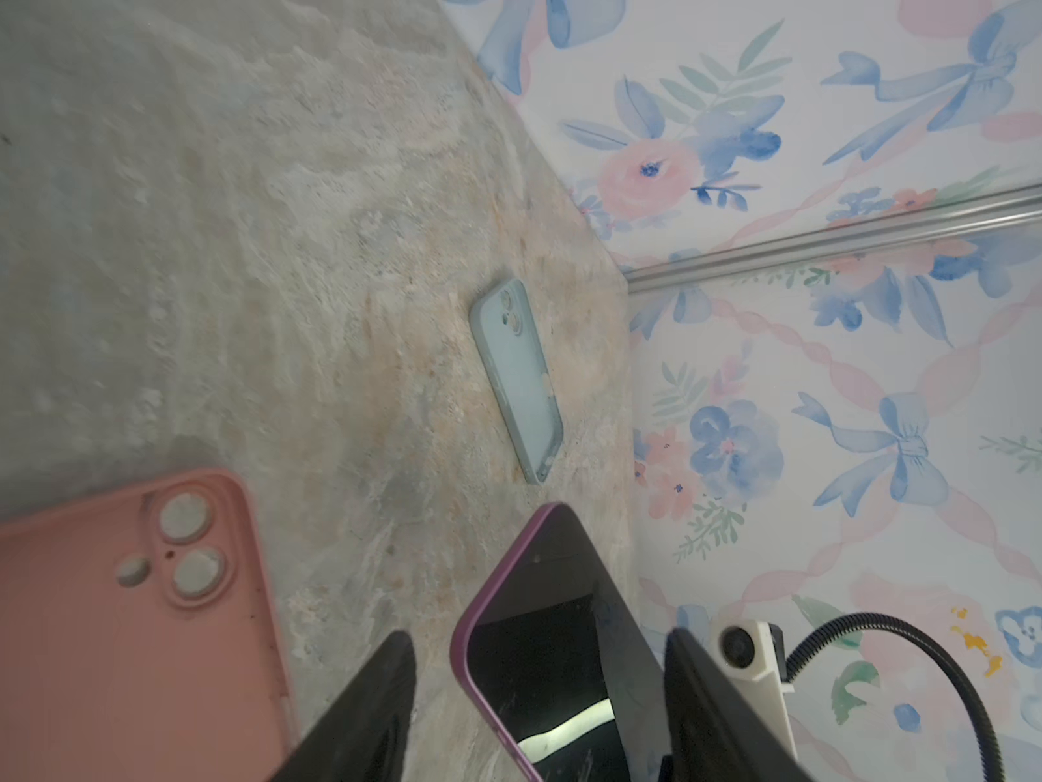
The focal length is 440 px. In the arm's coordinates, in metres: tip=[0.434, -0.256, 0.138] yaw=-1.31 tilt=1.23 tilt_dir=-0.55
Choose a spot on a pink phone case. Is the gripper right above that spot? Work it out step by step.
Pink phone case: at (548, 509)
Spot straight below the gripper: (204, 607)
Error right in the picture ≈ 0.064 m
Error up in the picture ≈ 0.030 m
Picture right, in the arm's axes = (cos(yaw), sin(yaw)) = (cos(-1.31), sin(-1.31)) = (0.258, -0.966)
Picture up, in the arm's axes = (-sin(yaw), cos(yaw)) = (0.966, 0.258)
Move = error right × picture right + error up × picture up = 0.064 × (0.258, -0.966) + 0.030 × (0.966, 0.258) = (0.045, -0.054) m
Target = tip + move = (0.434, -0.256) + (0.045, -0.054) = (0.479, -0.310) m
Length of the move = √(0.045² + (-0.054)²) = 0.070 m
Lined up (within 0.02 m)? 0.070 ≥ 0.02, so no
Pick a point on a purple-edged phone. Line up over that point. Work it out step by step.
Purple-edged phone: at (553, 661)
Spot straight below the gripper: (204, 607)
Error right in the picture ≈ 0.064 m
Error up in the picture ≈ -0.019 m
Picture right, in the arm's axes = (cos(yaw), sin(yaw)) = (cos(-1.31), sin(-1.31)) = (0.258, -0.966)
Picture up, in the arm's axes = (-sin(yaw), cos(yaw)) = (0.966, 0.258)
Move = error right × picture right + error up × picture up = 0.064 × (0.258, -0.966) + (-0.019) × (0.966, 0.258) = (-0.002, -0.067) m
Target = tip + move = (0.434, -0.256) + (-0.002, -0.067) = (0.432, -0.323) m
Length of the move = √((-0.002)² + (-0.067)²) = 0.067 m
Already lined up (within 0.02 m)? 0.067 ≥ 0.02, so no
